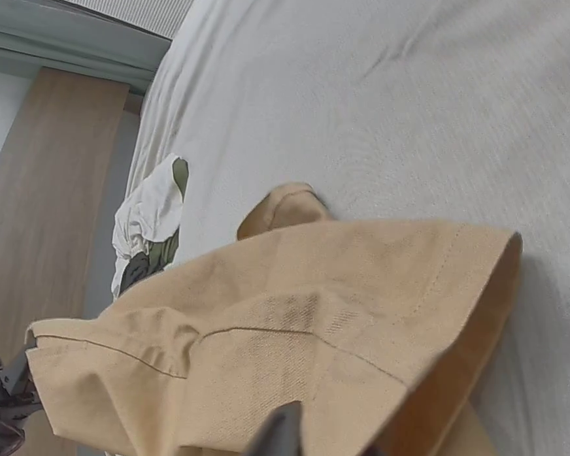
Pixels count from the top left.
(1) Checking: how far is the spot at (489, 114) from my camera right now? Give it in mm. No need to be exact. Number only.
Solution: 133
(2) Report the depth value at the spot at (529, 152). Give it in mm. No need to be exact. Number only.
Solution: 115
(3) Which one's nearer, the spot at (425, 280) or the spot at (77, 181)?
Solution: spot at (425, 280)
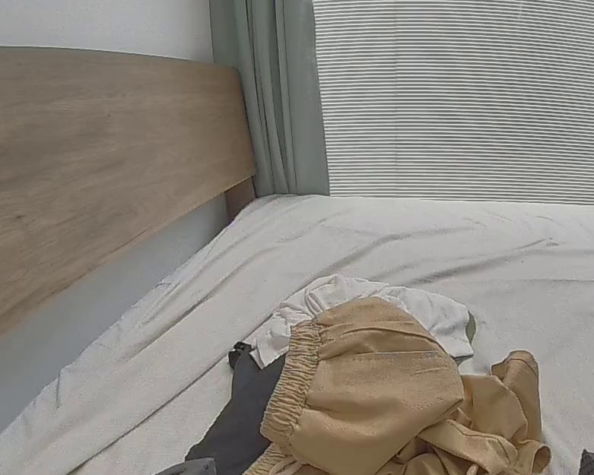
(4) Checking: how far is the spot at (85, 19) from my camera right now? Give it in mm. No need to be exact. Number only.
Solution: 735
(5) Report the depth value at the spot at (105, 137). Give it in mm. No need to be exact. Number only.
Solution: 753
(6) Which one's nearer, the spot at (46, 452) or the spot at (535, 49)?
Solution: spot at (46, 452)
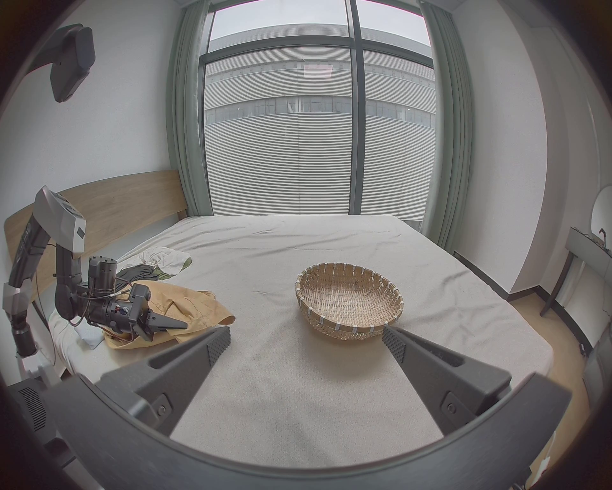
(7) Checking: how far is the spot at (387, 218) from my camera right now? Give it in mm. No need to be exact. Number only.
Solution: 1305
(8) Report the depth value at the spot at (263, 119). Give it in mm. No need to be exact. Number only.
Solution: 1199
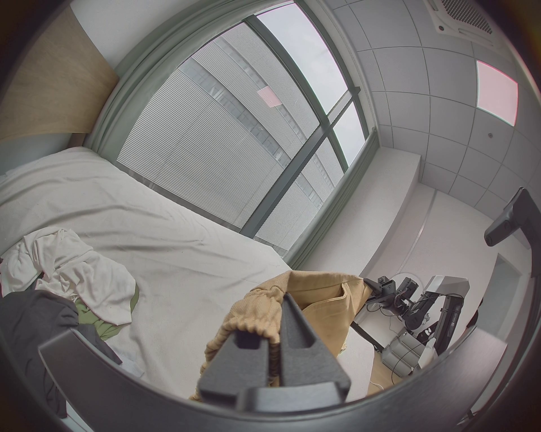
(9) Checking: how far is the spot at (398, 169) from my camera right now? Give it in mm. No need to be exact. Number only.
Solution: 1791
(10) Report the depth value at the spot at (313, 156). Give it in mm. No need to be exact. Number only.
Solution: 1589
